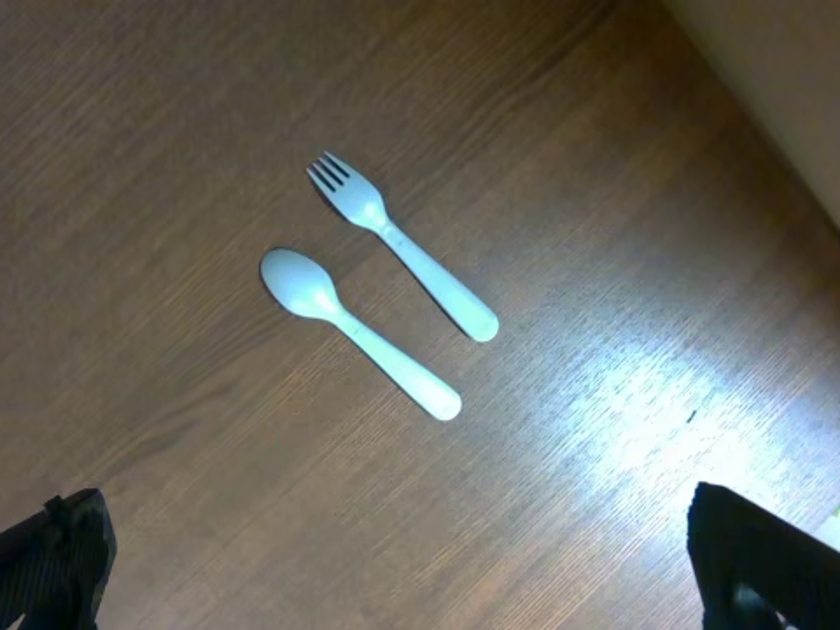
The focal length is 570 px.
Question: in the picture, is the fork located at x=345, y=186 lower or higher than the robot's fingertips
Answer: Higher.

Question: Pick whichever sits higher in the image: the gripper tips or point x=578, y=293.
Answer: Point x=578, y=293.

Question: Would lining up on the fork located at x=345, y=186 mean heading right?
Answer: Nope.

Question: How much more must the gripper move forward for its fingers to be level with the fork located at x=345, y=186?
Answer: 28.0 centimeters.

